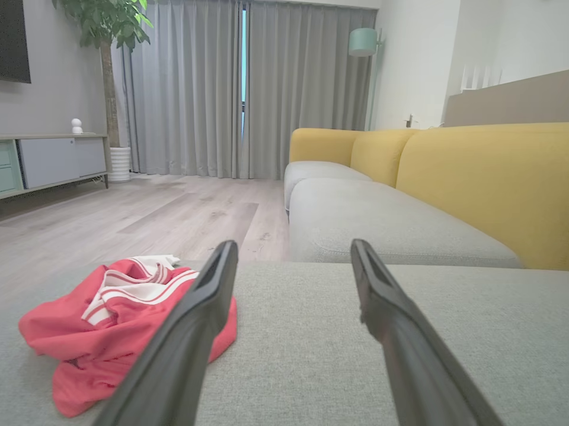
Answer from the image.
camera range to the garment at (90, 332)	0.2 m.
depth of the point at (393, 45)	2.7 m.
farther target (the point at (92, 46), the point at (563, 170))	The point at (92, 46).
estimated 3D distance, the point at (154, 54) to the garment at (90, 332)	4.0 m.
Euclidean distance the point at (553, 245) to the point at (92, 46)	3.9 m.
